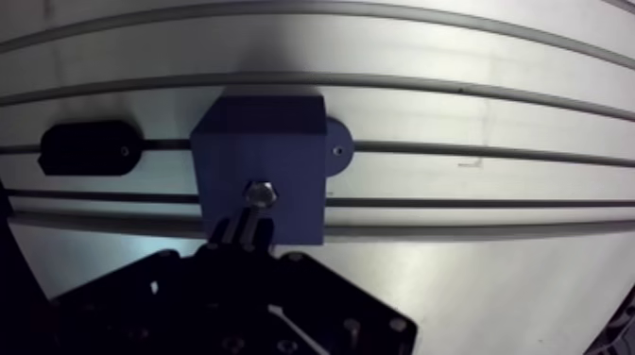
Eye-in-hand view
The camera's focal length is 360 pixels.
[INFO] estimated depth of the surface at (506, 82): 23.7 centimeters
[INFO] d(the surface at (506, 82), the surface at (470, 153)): 6.5 centimeters
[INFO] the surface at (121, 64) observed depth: 22.9 centimeters
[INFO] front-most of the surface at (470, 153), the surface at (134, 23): The surface at (134, 23)
